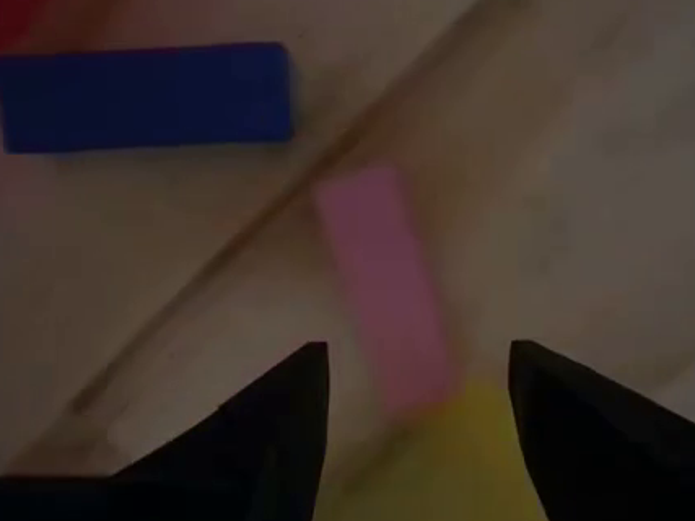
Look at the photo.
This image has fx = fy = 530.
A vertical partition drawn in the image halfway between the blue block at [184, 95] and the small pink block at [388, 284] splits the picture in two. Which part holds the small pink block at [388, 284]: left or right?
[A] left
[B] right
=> [B] right
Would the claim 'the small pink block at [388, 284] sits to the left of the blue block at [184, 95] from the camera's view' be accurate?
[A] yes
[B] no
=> [B] no
